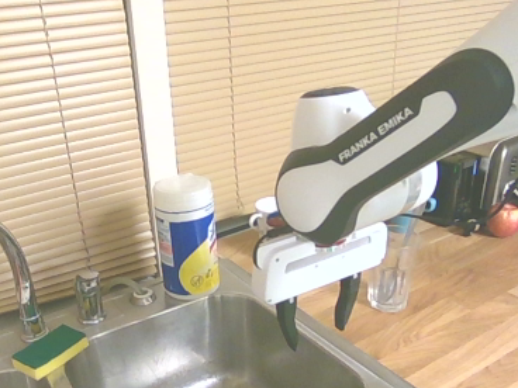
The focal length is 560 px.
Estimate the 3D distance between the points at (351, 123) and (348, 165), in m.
0.13
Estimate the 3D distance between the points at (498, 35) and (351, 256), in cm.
38.1
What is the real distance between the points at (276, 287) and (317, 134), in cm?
19.7
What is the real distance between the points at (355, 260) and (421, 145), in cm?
32.5
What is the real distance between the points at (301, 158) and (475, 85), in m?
0.18
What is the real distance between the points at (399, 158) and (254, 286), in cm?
30.4
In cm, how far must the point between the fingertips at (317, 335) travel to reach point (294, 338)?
5.3
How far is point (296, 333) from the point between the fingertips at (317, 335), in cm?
5.4
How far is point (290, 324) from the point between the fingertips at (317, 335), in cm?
7.2
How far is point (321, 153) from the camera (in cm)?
52.9
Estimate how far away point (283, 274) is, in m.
0.70
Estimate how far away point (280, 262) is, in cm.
68.9
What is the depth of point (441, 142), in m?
0.44
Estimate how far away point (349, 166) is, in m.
0.50
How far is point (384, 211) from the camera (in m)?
0.57
